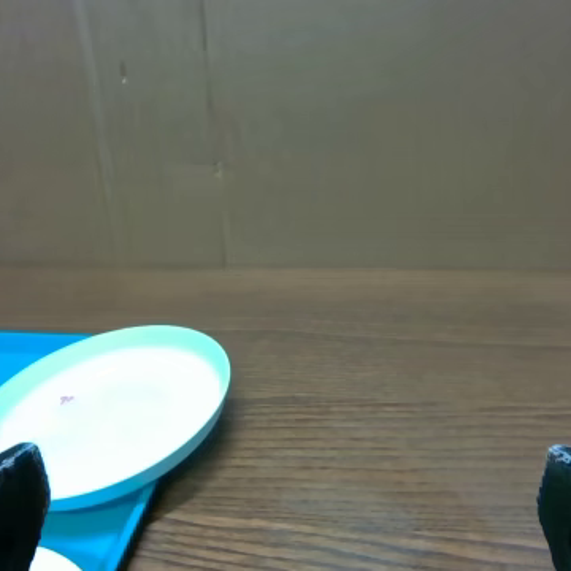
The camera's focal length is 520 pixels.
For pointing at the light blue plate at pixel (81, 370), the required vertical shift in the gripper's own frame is down.
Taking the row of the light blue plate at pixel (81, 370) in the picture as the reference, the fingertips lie below it.
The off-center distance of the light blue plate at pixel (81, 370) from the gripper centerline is 174 mm left.
